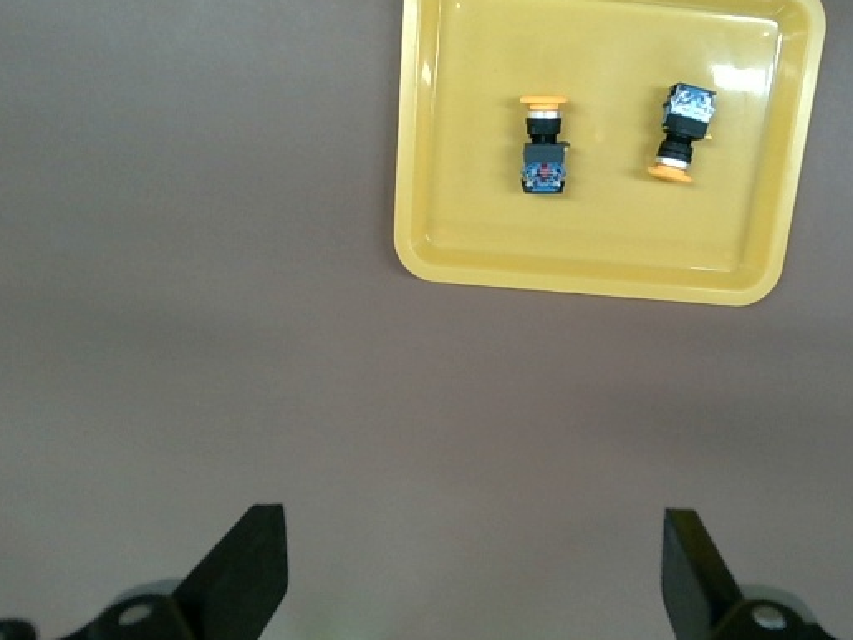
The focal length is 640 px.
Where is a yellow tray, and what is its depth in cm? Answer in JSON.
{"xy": [506, 25], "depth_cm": 52.8}
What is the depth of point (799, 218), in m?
0.567
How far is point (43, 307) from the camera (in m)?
0.577
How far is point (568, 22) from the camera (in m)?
0.528
